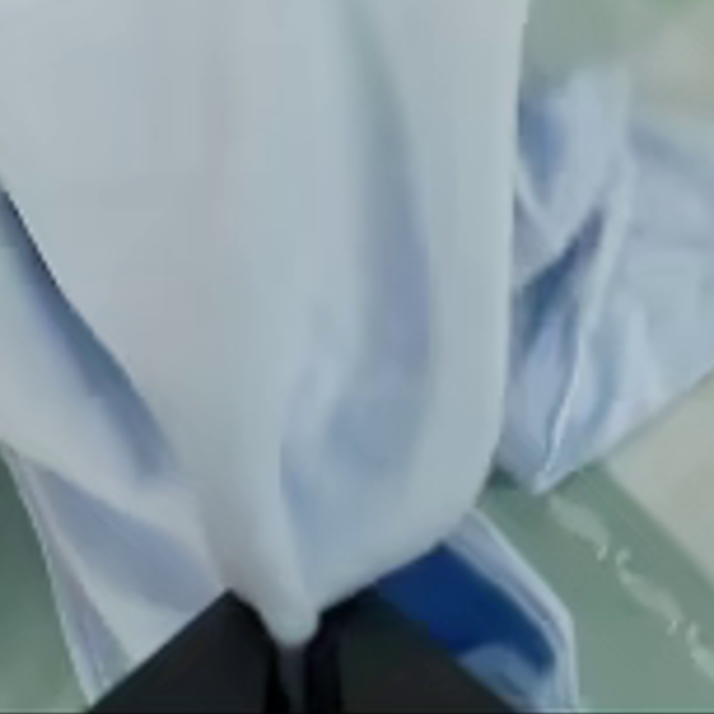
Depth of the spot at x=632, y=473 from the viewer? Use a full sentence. The distance from the camera to the spot at x=632, y=473 is 14.6 inches.
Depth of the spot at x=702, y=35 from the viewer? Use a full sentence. The distance from the camera to the spot at x=702, y=35 is 14.2 inches.
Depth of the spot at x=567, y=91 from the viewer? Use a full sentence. The distance from the camera to the spot at x=567, y=91 is 14.3 inches.
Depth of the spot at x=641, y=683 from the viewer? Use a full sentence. The distance from the camera to the spot at x=641, y=683 is 14.7 inches.
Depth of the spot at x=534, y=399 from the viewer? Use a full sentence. The distance from the camera to the spot at x=534, y=399 is 14.6 inches.
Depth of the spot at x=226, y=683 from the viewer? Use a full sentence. The distance from the camera to the spot at x=226, y=683 is 5.4 inches.
